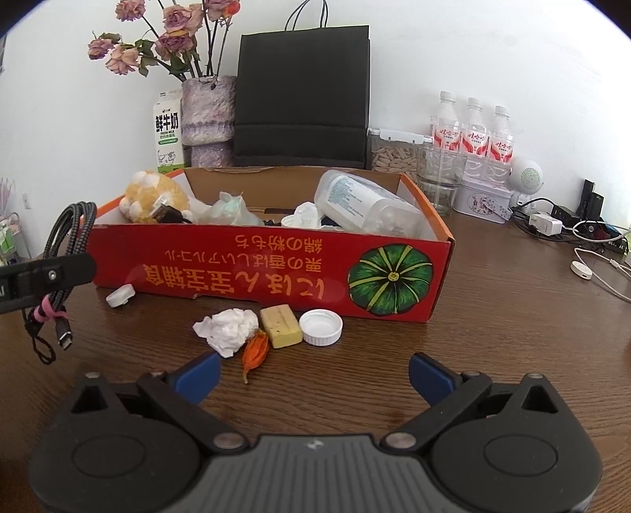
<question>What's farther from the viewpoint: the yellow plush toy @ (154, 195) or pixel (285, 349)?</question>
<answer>the yellow plush toy @ (154, 195)</answer>
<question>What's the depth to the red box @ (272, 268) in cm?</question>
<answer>20.3 centimeters</answer>
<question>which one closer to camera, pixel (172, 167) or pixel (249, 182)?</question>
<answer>pixel (249, 182)</answer>
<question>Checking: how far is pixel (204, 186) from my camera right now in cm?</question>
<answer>40.4 centimeters</answer>
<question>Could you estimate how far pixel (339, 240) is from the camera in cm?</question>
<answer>18.4 centimeters</answer>
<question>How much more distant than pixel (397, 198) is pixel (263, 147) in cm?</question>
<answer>26.9 centimeters</answer>
